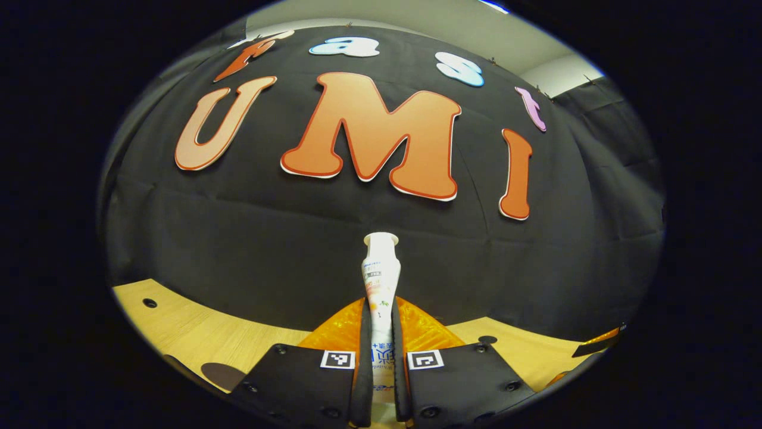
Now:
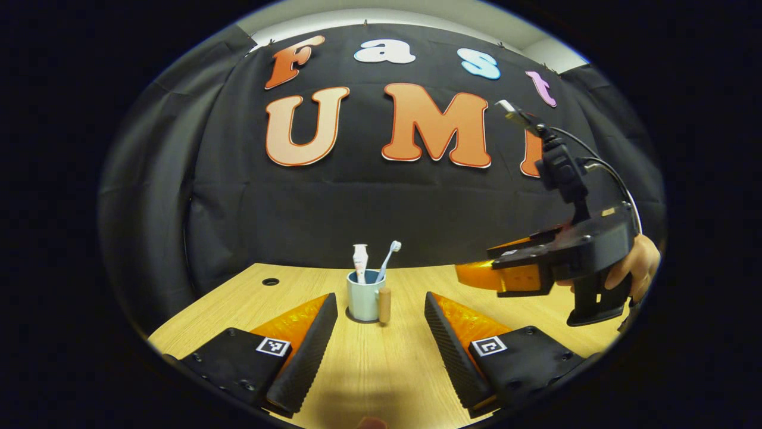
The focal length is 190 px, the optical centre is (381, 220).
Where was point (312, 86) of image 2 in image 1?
[249, 77]
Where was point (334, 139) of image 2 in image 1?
[230, 138]
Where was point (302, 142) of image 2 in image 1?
[202, 141]
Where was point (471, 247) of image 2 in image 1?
hidden
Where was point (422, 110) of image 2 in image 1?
[360, 105]
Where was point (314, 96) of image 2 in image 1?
[240, 87]
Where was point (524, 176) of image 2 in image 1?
[503, 217]
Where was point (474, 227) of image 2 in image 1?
[419, 291]
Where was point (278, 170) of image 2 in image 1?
[176, 174]
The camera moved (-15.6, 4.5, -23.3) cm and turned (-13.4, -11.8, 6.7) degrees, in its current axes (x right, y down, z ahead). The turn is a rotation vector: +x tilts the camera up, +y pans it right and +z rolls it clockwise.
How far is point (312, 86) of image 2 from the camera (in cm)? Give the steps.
Same point in image 1: (249, 77)
Lens distortion: too large to triangulate
Estimated depth ≈ 49.4 cm
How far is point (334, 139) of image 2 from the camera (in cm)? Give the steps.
Same point in image 1: (230, 138)
Lens distortion: too large to triangulate
Estimated depth ≈ 54.5 cm
